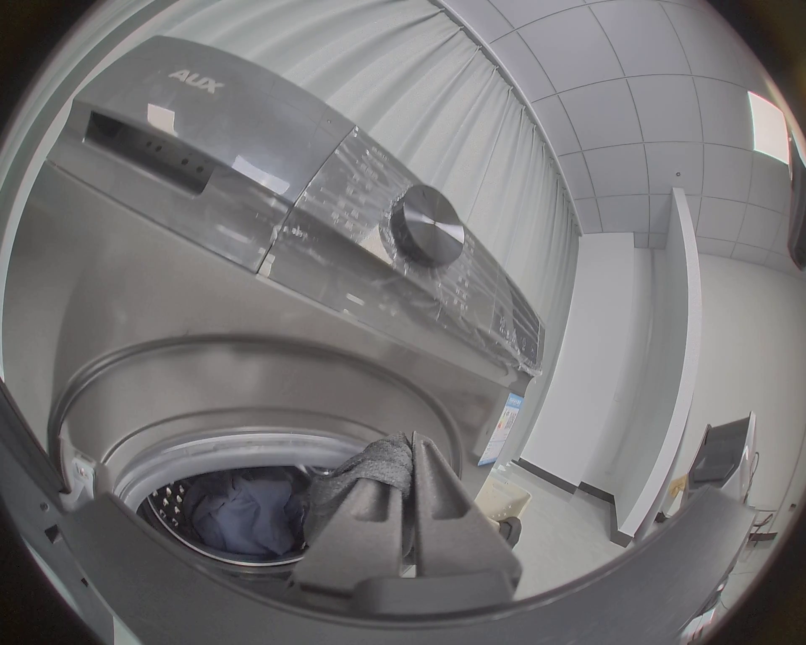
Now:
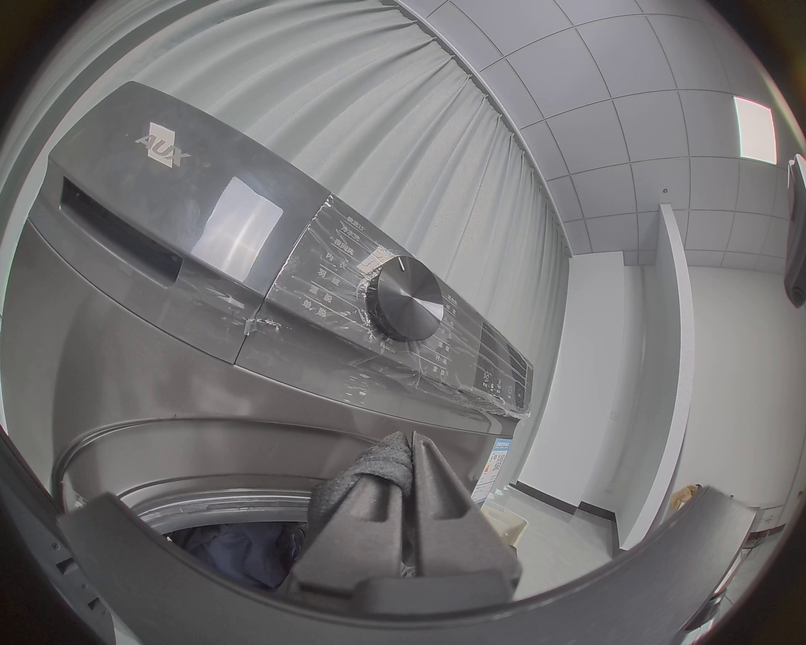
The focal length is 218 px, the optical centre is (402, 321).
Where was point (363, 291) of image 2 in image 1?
[387, 212]
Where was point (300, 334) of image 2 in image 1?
[326, 247]
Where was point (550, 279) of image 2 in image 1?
[560, 256]
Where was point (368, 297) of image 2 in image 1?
[393, 218]
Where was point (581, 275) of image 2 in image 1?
[590, 254]
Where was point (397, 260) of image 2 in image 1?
[419, 187]
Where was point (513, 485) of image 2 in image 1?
[515, 462]
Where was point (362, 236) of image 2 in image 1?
[385, 165]
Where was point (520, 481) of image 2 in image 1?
[522, 458]
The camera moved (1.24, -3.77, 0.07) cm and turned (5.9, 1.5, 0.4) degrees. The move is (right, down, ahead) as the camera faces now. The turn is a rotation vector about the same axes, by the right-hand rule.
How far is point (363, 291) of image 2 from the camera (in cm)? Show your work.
In image 1: (387, 212)
Lens distortion: too large to triangulate
Estimated depth ≈ 14.1 cm
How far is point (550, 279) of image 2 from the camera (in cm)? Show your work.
In image 1: (560, 256)
Lens distortion: too large to triangulate
Estimated depth ≈ 185.4 cm
